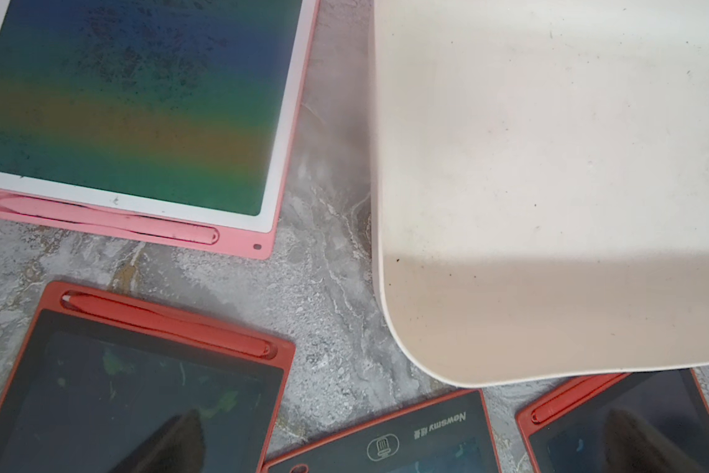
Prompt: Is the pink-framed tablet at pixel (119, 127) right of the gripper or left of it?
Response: Looks like left.

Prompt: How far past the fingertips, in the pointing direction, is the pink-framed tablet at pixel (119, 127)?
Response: Looks like 185 mm.

